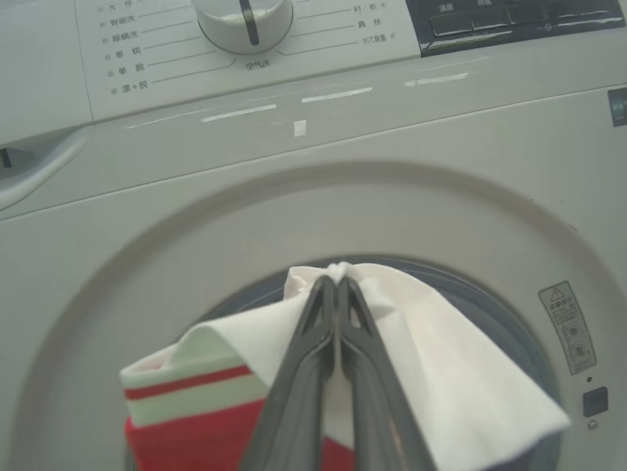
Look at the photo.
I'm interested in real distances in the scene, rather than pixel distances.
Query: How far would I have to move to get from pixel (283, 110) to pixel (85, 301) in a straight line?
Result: 0.149 m
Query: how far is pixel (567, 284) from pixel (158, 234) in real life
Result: 0.250 m
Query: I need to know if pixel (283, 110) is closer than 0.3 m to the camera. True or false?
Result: True
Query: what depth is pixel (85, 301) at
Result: 0.174 m
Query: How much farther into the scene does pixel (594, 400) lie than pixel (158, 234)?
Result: 0.029 m
